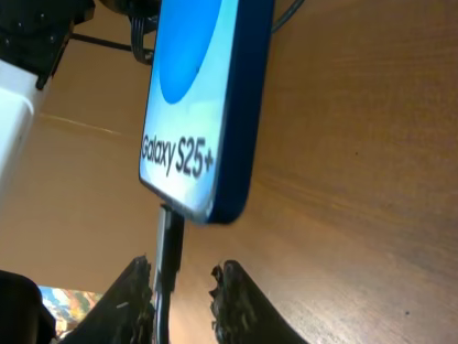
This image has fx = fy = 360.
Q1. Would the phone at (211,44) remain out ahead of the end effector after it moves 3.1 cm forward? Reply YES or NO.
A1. NO.

